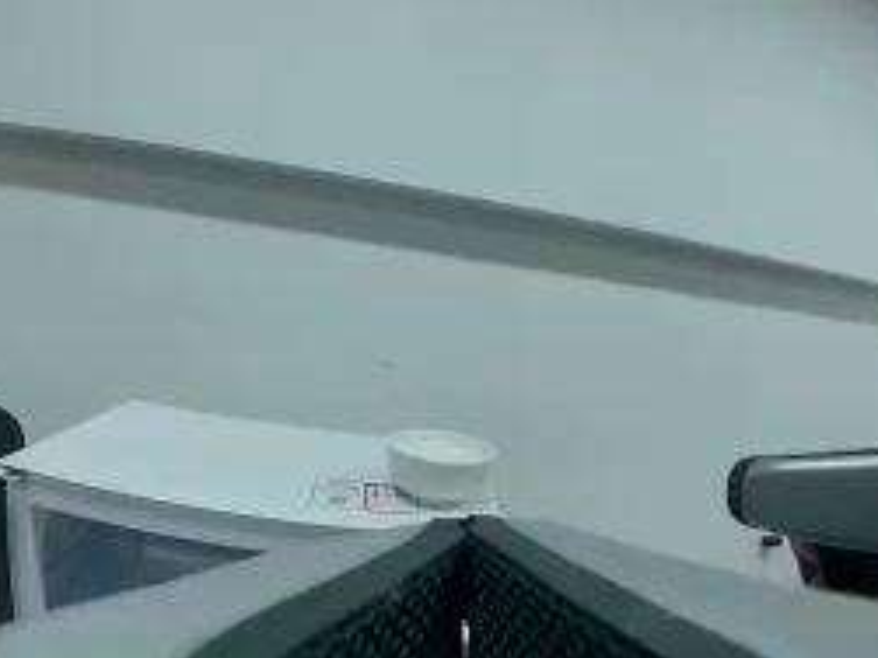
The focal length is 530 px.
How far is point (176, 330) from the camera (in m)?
1.398
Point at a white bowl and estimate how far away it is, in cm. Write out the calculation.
Position in the image: (432, 467)
Endpoints: (390, 469), (491, 469)
Apparent span = 491 − 390 = 101 px
Real span ≈ 8.8 cm
Depth = focal length × real span / apparent span = 530 × 8.8 / 101 = 46.2 cm
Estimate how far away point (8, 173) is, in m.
1.301
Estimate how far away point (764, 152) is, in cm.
173.9
